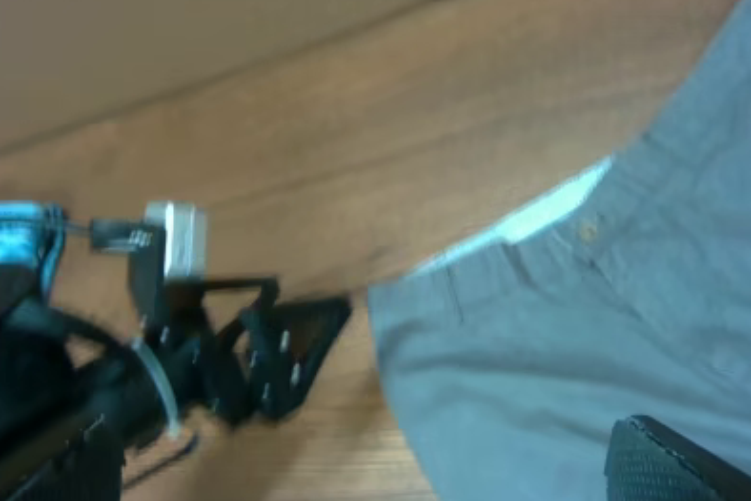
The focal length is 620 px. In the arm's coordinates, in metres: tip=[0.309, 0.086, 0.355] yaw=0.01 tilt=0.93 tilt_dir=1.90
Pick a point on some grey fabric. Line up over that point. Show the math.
Grey fabric: pixel (742, 305)
Spot straight below the gripper: (585, 493)
Error right in the image ≈ 0.114 m
Error up in the image ≈ 0.113 m
Image right, in the arm's axes = (cos(yaw), sin(yaw)) = (cos(0.01), sin(0.01)) = (1.000, 0.010)
Image up, in the arm's axes = (-sin(yaw), cos(yaw)) = (-0.010, 1.000)
Move = error right * image right + error up * image up = 0.114 * (1.000, 0.010) + 0.113 * (-0.010, 1.000) = (0.113, 0.114) m
Target = tip + move = (0.309, 0.086) + (0.113, 0.114) = (0.422, 0.200) m
Distance to move = sqrt(0.113^2 + 0.114^2) = 0.161 m
Lined up to begin with (within 0.02 m)? 0.161 >= 0.02, so no
